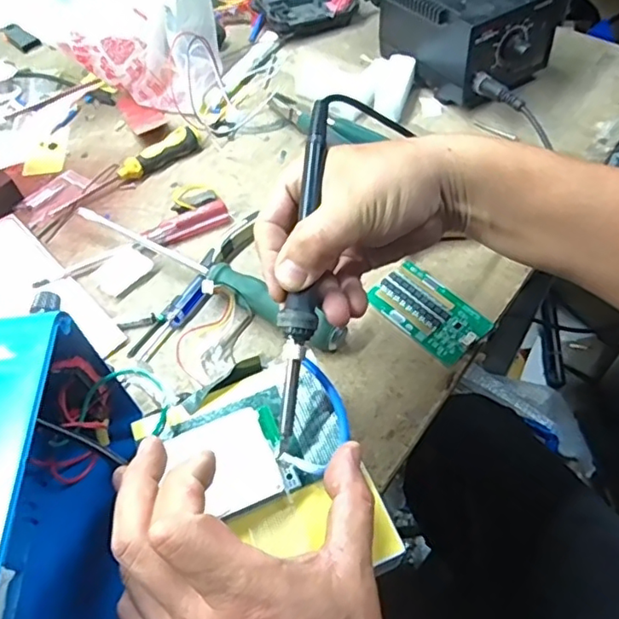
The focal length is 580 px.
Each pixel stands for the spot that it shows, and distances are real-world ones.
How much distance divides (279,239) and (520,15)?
0.36 metres

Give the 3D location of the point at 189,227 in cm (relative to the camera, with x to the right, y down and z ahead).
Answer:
(-10.5, -7.2, 50.6)

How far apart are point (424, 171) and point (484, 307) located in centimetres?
16.5

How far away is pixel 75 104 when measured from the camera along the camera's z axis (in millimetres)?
625

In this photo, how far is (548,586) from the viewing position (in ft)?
1.67

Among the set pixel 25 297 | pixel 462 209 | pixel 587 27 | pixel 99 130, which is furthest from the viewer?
pixel 587 27

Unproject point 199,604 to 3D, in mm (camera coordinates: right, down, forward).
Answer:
(-47, 124, 244)

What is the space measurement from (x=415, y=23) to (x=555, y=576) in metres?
0.53

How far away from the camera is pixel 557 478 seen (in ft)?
1.84

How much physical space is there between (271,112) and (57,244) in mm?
247

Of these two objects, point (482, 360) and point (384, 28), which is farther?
point (482, 360)

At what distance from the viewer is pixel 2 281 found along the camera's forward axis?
0.49 m

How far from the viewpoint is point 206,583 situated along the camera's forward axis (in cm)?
23.8

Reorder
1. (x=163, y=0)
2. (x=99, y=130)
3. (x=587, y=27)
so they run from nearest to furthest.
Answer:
(x=163, y=0)
(x=99, y=130)
(x=587, y=27)

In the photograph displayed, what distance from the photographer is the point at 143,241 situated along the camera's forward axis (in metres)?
0.48

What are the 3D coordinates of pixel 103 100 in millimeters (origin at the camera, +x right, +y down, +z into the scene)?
(-224, -228, 629)

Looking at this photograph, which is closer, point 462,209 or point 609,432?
point 462,209

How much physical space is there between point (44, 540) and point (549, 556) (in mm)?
422

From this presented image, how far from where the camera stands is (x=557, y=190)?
0.32 meters

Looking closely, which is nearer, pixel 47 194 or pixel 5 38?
pixel 47 194

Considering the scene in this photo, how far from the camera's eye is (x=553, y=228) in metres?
0.33

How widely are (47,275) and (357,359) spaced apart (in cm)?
27.1

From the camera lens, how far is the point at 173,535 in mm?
235
